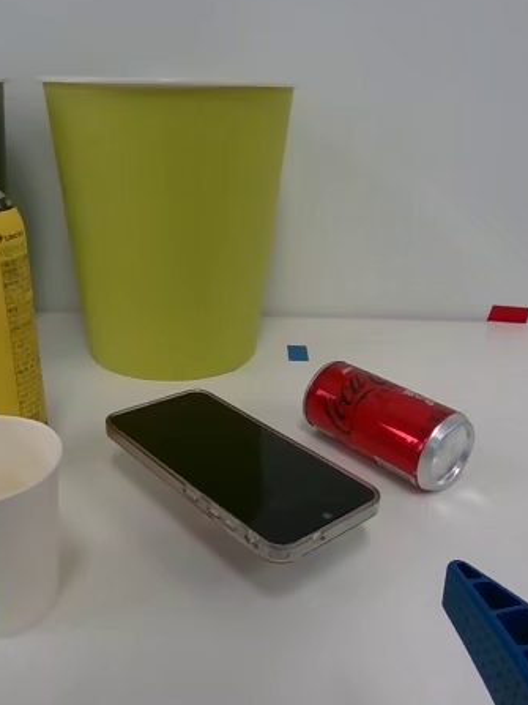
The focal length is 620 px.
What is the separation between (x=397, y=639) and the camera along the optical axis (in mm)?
281

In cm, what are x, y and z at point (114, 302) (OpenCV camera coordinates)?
(-12.3, -4.1, 50.3)

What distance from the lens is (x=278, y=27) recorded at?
0.578m

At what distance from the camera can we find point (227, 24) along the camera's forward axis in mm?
573

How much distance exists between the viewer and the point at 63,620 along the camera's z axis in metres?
0.275

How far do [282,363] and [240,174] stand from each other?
17.8 cm

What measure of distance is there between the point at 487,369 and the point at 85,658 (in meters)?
0.451

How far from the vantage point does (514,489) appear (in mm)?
405

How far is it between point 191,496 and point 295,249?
15.75 inches

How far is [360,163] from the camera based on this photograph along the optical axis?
63.3 cm

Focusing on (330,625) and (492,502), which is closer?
(330,625)

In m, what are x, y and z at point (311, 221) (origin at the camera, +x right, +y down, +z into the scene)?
(0.047, -0.133, 0.654)

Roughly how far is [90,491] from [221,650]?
5.70 inches

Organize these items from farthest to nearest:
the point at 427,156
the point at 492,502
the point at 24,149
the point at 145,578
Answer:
1. the point at 427,156
2. the point at 24,149
3. the point at 492,502
4. the point at 145,578

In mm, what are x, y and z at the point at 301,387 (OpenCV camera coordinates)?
(31, 30, 529)

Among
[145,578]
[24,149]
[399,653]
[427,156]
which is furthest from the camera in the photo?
[427,156]

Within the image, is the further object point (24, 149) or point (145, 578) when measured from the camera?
point (24, 149)

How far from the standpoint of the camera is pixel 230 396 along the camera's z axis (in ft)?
1.658

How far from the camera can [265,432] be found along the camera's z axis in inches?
14.79

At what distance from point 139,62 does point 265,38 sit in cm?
11.6

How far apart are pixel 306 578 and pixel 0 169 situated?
16.29 inches

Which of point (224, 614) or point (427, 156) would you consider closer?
point (224, 614)

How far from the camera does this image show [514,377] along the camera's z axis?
0.574 m
